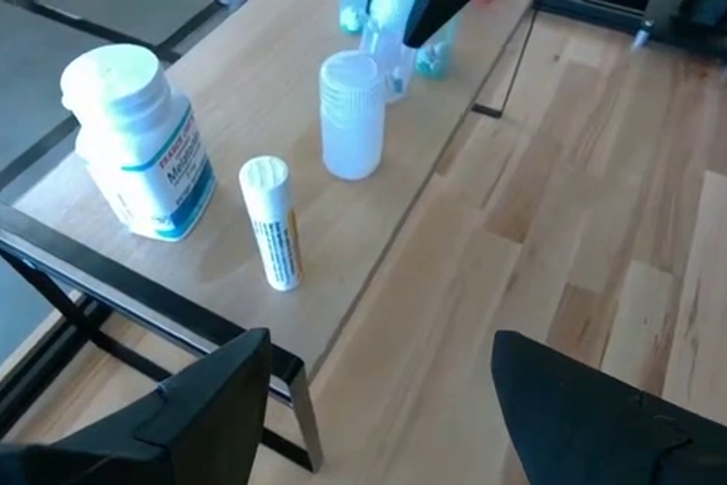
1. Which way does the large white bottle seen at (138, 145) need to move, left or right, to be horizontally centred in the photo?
Right
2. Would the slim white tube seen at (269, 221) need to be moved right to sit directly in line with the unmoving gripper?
Yes
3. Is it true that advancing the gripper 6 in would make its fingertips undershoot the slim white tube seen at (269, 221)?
No
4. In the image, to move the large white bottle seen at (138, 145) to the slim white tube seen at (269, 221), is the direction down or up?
Down
